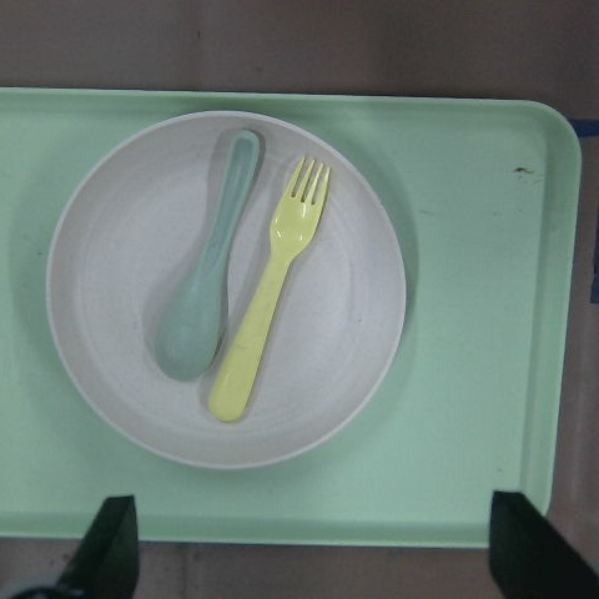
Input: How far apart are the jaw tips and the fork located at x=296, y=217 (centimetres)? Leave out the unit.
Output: 20.1
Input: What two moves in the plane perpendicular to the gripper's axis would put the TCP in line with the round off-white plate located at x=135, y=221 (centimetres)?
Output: 9.0 to the left, 8.5 up
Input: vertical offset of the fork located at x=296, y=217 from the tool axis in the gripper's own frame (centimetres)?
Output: 8.7 up
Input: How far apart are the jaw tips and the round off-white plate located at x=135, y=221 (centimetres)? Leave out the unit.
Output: 22.1
